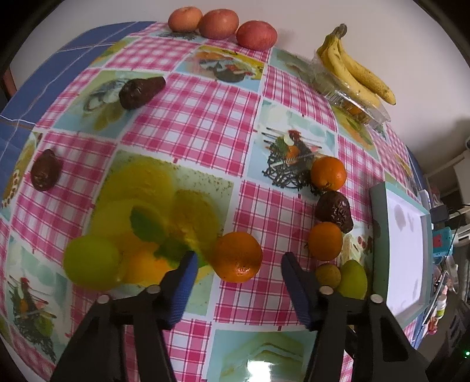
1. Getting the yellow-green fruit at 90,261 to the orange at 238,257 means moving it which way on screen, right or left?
right
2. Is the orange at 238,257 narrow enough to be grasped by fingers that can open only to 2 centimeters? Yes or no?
no
